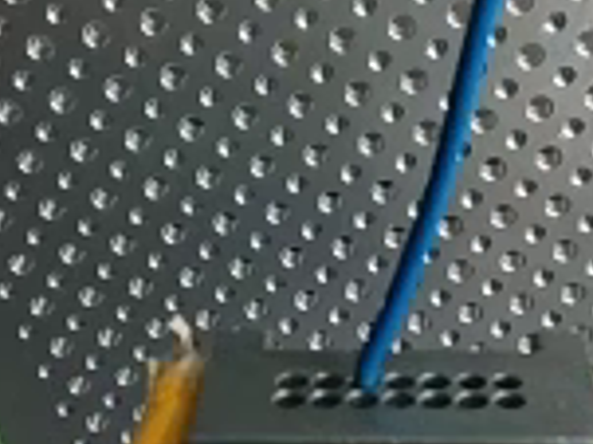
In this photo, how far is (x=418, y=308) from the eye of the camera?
45.2 centimetres

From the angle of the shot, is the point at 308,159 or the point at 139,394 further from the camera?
the point at 139,394

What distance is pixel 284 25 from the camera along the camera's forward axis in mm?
395

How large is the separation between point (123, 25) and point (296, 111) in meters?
0.07

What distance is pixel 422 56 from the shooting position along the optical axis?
0.40 meters

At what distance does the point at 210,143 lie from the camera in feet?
1.38

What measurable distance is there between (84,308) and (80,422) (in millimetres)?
58

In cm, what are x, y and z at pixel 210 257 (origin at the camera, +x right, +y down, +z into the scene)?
(-3.2, 1.3, 44.7)

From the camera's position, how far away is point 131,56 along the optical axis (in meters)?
0.41

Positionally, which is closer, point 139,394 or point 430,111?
point 430,111

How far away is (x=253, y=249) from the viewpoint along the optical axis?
443 millimetres

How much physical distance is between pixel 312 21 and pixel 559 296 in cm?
14.3

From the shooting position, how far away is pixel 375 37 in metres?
0.40

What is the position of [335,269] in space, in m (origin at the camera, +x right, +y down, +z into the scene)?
(0.015, 0.018, 0.445)

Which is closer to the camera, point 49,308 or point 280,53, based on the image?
point 280,53

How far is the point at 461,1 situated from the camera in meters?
0.39

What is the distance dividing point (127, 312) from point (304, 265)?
0.07 m

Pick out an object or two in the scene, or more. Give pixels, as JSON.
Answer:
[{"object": "blue cable", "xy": [469, 108]}, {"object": "connector", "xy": [402, 422]}]
